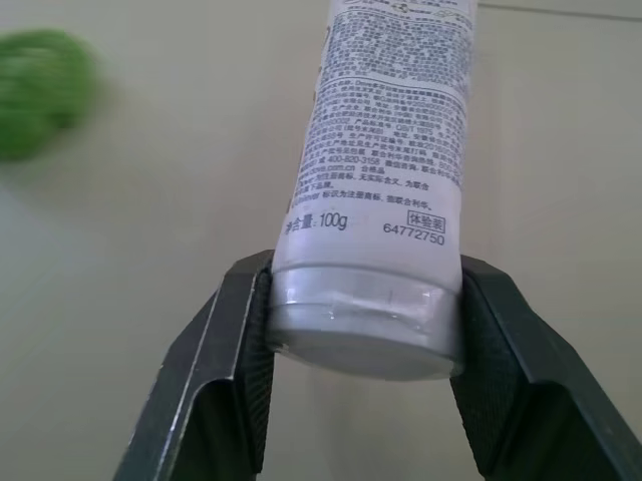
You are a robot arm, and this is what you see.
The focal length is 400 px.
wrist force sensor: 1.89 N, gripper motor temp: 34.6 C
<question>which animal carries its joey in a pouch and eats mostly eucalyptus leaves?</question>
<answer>koala</answer>
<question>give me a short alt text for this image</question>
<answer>A black gripper holds a white container covered in small printed text, with a blurry green object off to the left.</answer>
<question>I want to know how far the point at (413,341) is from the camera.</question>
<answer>It's about 68 mm away.</answer>
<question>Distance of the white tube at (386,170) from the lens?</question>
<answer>Around 83 mm.</answer>
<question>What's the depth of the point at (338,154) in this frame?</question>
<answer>Close to 87 mm.</answer>
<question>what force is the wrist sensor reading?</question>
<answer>The wrist force sensor reads 1.89 N.</answer>
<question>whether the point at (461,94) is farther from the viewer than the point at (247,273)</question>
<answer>Yes</answer>
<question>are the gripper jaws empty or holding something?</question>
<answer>holding something</answer>
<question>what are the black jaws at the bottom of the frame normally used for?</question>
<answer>They are used to grip and hold objects so they can be picked up and moved.</answer>
